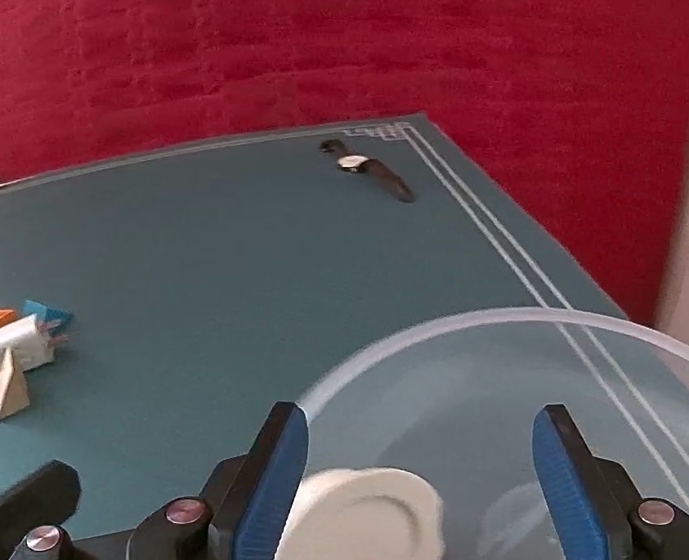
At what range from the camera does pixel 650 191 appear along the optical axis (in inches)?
30.39

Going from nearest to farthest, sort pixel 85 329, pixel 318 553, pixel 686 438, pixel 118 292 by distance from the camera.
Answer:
pixel 318 553 < pixel 686 438 < pixel 85 329 < pixel 118 292

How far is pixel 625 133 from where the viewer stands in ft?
2.338

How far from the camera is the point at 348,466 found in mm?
208

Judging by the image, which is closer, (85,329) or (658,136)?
(85,329)

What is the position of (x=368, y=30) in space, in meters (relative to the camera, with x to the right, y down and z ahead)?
(0.023, -0.332, 0.617)

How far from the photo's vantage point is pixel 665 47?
641mm

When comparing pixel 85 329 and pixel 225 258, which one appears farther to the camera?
pixel 225 258

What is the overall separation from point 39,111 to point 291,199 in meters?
0.461

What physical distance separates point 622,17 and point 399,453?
0.739m

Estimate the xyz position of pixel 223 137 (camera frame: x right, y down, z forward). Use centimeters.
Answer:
(-16.8, -19.1, 65.7)

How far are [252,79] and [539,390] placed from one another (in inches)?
22.16

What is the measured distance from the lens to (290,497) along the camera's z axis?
0.100m

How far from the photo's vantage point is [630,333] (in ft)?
0.725

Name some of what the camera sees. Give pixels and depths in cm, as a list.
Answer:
- blurred white round disc (363, 549): 15.0 cm

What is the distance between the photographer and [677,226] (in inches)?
32.11

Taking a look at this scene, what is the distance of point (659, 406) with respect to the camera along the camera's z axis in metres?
0.213

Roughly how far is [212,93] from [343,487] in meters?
0.619
